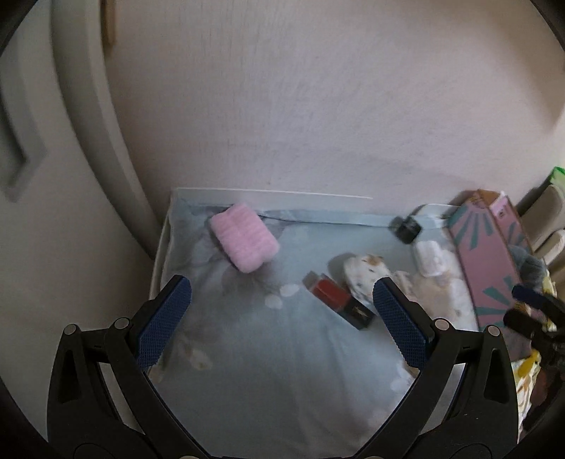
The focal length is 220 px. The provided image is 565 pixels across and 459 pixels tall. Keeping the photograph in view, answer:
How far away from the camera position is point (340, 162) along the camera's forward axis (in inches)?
10.39

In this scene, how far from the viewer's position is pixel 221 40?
13.9 cm

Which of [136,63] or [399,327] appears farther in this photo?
[136,63]

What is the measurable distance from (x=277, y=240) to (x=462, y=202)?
38.7 centimetres

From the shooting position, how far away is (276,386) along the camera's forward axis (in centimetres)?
18.5

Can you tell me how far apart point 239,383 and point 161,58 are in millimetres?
342

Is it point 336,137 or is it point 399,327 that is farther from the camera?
point 336,137

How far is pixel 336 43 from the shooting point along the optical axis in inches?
5.71

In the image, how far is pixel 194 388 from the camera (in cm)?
16.8

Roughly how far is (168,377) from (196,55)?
331mm

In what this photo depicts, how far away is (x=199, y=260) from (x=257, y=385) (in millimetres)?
166

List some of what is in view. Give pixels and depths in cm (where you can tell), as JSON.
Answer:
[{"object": "pink fluffy roll", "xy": [244, 237], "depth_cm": 25.1}, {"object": "pale blue floral cloth", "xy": [283, 353], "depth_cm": 20.9}, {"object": "white door", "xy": [28, 141]}]

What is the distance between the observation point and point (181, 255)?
0.254 metres

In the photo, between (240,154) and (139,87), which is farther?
(240,154)

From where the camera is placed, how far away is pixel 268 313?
0.234 m

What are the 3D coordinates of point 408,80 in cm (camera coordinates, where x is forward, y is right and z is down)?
(16.7, 13.6, -15.4)

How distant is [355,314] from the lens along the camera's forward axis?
8.98 inches

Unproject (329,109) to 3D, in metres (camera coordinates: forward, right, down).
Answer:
(0.205, 0.051, -0.120)
